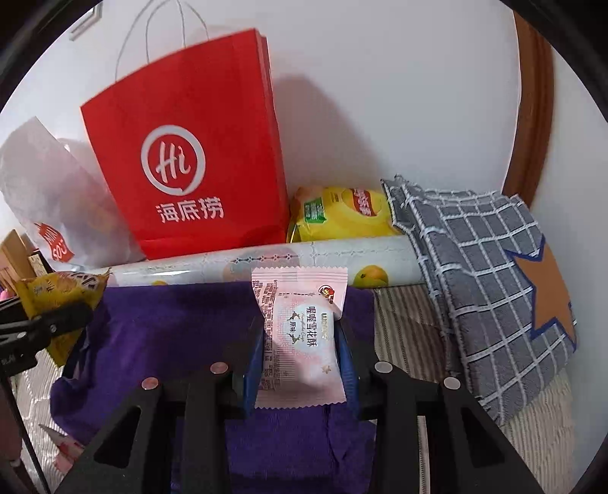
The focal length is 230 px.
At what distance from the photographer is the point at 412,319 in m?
0.232

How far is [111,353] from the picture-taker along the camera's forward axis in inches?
8.02

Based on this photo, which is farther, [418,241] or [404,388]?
[418,241]

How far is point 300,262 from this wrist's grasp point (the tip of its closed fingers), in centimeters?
12.0

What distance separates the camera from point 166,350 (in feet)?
0.698

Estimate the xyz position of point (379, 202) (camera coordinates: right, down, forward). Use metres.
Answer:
(0.113, -0.089, 0.316)

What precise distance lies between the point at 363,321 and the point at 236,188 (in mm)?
185

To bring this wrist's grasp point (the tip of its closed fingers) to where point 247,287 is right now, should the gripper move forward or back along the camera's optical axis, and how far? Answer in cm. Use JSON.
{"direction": "forward", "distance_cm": 10.7}

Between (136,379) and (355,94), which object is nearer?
(136,379)

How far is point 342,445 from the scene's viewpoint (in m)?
0.124

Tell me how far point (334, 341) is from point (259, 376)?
3.8 cm

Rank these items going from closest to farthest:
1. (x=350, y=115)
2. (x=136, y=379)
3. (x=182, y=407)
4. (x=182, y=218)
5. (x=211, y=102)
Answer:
(x=182, y=407) < (x=211, y=102) < (x=136, y=379) < (x=182, y=218) < (x=350, y=115)

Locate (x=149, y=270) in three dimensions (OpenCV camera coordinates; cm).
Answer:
(-18.6, 0.8, 24.6)

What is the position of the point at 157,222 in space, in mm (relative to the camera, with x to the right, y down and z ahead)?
(-188, -55, 263)

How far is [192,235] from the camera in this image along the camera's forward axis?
0.905ft

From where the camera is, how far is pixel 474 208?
0.263 meters

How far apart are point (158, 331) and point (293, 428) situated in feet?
0.599

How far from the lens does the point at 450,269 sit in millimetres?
183

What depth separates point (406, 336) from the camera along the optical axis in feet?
0.719

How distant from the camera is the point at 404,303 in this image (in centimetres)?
24.8

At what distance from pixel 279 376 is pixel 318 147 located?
0.316 meters

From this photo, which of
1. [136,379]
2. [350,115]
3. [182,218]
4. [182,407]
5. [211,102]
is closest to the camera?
[182,407]

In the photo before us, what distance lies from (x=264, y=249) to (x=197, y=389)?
199 mm

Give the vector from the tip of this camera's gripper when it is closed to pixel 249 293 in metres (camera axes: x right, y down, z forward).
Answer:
(-0.053, -0.007, 0.108)

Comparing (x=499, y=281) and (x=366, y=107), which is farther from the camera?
(x=366, y=107)

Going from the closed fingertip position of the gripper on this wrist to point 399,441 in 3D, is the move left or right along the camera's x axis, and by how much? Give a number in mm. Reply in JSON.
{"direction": "right", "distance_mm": 25}

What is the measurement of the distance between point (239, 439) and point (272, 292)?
14.0 cm
